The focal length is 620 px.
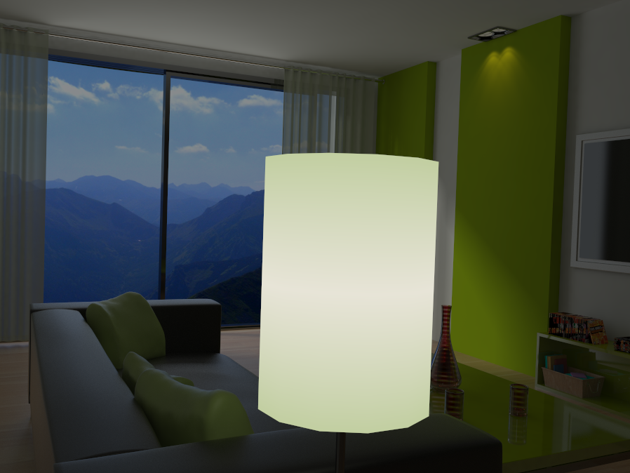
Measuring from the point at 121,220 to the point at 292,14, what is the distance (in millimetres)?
7865

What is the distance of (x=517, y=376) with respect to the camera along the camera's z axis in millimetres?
4616

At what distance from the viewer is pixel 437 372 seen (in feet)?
9.47

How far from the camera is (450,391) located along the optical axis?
8.33ft

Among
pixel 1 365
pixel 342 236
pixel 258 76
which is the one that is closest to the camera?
pixel 342 236

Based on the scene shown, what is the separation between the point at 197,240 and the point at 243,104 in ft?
9.14

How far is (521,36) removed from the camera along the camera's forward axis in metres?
4.77

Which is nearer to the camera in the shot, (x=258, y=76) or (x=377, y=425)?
(x=377, y=425)

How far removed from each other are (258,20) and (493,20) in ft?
5.83

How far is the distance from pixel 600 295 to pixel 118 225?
9247 millimetres

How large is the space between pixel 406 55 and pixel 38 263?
3.69 m

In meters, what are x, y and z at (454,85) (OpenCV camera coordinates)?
(1.28, -1.38, 5.65)

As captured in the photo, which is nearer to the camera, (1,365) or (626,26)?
(626,26)

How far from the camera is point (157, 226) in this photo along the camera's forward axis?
1183 cm

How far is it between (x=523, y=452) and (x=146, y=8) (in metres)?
3.98

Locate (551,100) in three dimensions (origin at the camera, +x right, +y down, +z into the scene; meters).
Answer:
(1.72, -0.99, 4.49)

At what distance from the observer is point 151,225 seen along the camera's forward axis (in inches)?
464

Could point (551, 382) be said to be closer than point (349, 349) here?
No

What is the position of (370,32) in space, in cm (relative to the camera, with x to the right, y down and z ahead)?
(45, -165, 502)

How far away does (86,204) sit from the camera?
11292mm

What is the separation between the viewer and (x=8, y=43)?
5046 mm

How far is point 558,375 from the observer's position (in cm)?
418

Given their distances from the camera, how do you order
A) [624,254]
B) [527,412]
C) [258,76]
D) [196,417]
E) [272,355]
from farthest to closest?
[258,76], [624,254], [527,412], [196,417], [272,355]
